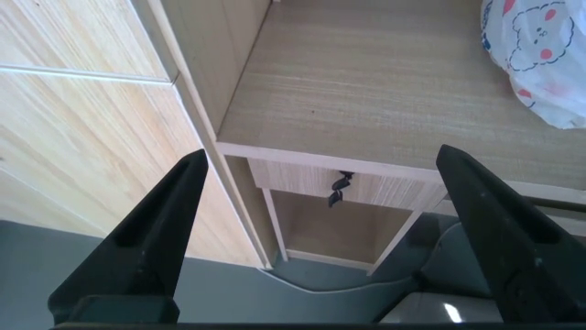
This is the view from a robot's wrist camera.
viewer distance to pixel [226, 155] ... 40 cm
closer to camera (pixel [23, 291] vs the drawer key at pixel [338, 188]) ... the drawer key at pixel [338, 188]
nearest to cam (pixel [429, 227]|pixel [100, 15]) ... pixel [100, 15]
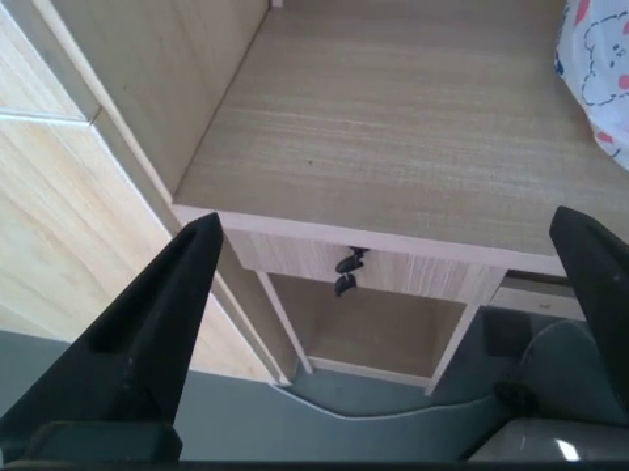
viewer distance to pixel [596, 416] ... 83 cm
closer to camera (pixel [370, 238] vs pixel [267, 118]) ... pixel [370, 238]
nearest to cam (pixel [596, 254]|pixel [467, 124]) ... pixel [596, 254]
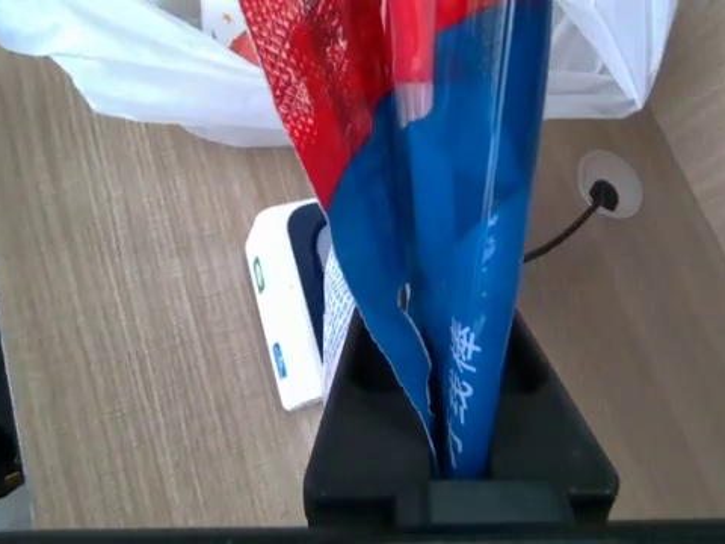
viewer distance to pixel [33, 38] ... 21 cm
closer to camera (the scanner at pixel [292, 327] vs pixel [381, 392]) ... pixel [381, 392]
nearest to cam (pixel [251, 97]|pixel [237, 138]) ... pixel [251, 97]
